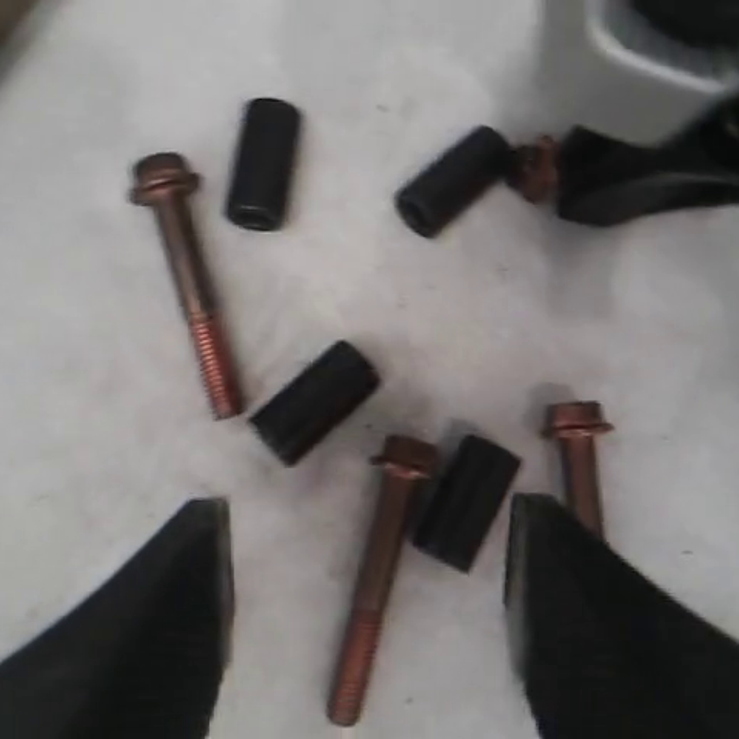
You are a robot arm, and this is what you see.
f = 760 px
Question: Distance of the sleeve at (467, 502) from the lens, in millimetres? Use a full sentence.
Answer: In this image, the depth of the sleeve at (467, 502) is roughly 202 mm.

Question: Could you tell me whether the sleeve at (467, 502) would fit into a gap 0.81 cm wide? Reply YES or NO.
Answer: NO.

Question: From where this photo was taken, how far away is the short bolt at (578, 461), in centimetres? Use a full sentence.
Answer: The distance between the lens and the short bolt at (578, 461) is 21.5 cm.

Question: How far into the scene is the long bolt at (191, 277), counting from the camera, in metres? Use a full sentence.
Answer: Looking through the camera, the long bolt at (191, 277) is about 0.205 m away.

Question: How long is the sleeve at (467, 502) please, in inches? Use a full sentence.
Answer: Measured end to end, the sleeve at (467, 502) is approximately 1.3 in.

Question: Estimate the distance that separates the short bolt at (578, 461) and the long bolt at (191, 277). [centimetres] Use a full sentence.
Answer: The short bolt at (578, 461) and the long bolt at (191, 277) sit about 11.9 cm from each other.

